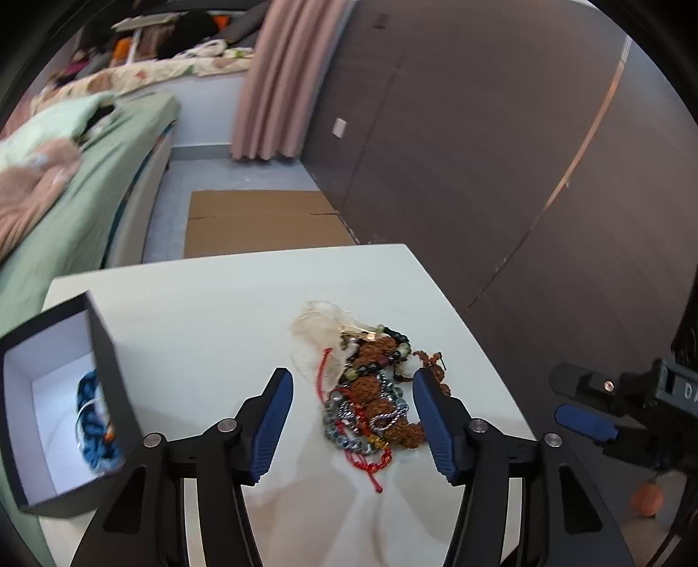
**Range to the white tabletop seen at (196, 305)? In millimetres, please. Tell me briefly.**
Close to 199 millimeters.

**Range to point (239, 314)? In millimetres, please. Tell me briefly.**
Close to 209 millimeters.

**Range to the crumpled translucent pouch seen at (319, 336)? In millimetres, please. Tell me briefly.**
Close to 210 millimeters.

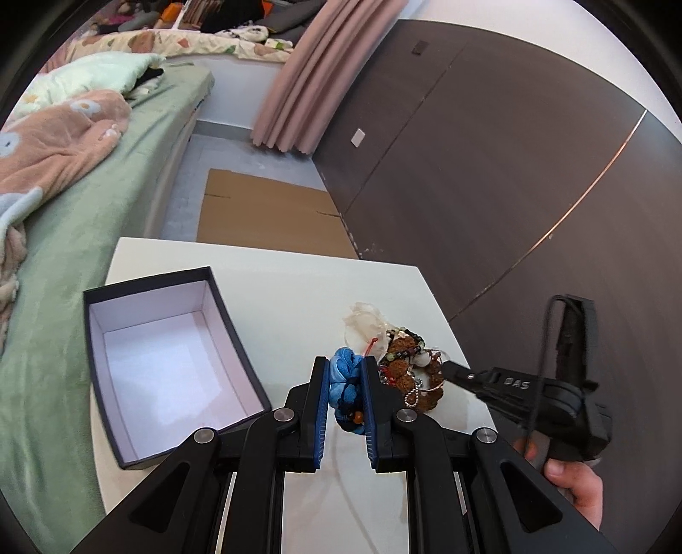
**Range to the white table seen at (273, 290)? In millimetres, please. Tell me briefly.**
Close to 271 millimeters.

**Range to the dark panel wall seen at (490, 171)? In millimetres, please. Tell me briefly.**
Close to 632 millimeters.

**Range to point (477, 199)? In millimetres, please. Tell me briefly.**
Close to 679 millimeters.

